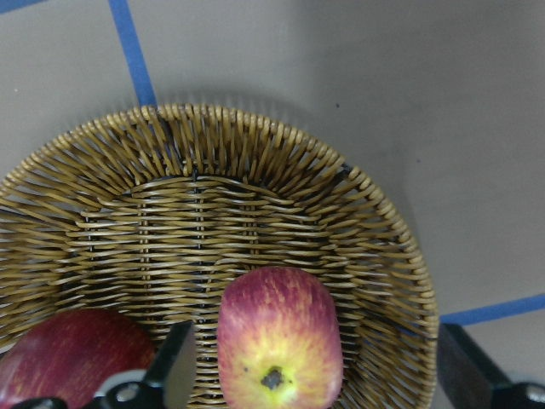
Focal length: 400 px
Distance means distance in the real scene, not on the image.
Operator: Give an estimate of the distance between the spot at (521, 378) and the spot at (520, 296). Use a full sentence.
Robot: The Euclidean distance from the spot at (521, 378) to the spot at (520, 296) measures 6.1 cm.
Operator: how far away is the spot at (278, 204) from the spot at (54, 89)
Use a full sentence.
Robot: distance from the spot at (54, 89) to the spot at (278, 204) is roughly 14.3 cm
Operator: Has the spot at (124, 303) got more than 50 cm of space between it and the camera?
Robot: No
Operator: Where along the depth axis is the spot at (521, 378), counting from the camera? Use a full sentence.
Robot: The camera is separated from the spot at (521, 378) by 26.2 cm.
